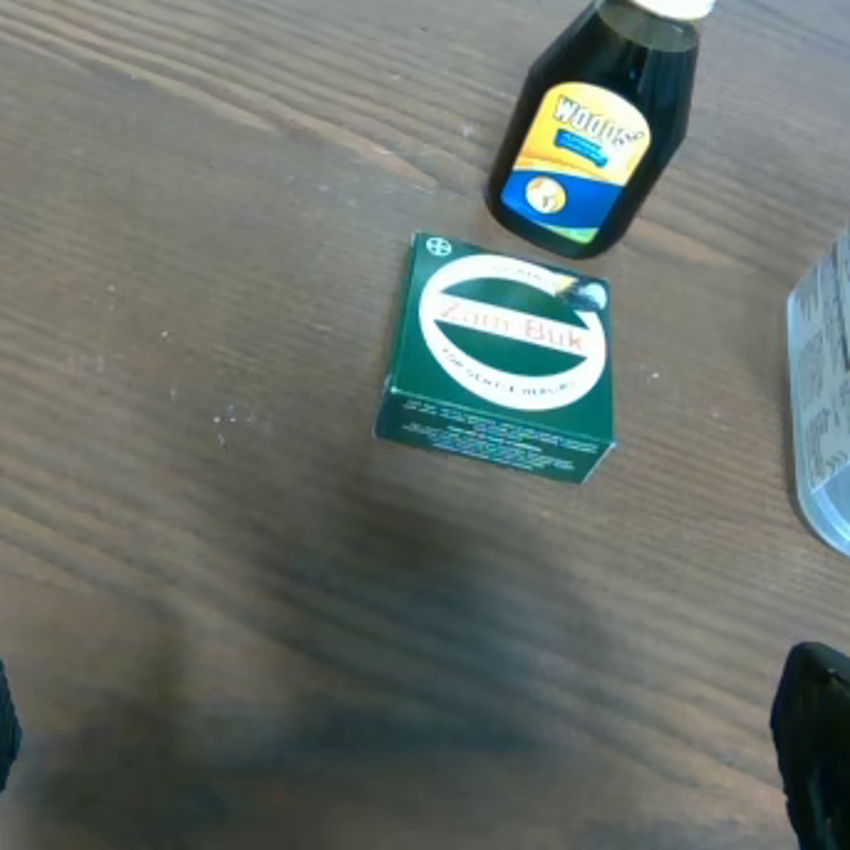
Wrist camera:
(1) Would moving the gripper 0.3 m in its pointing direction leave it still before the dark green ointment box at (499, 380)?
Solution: No.
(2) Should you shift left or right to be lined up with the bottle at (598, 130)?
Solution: right
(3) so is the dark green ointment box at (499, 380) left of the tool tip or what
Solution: No.
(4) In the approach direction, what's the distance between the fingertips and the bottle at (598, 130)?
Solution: 19.2 cm along the approach axis.
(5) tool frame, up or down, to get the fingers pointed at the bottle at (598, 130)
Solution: Move the gripper up.
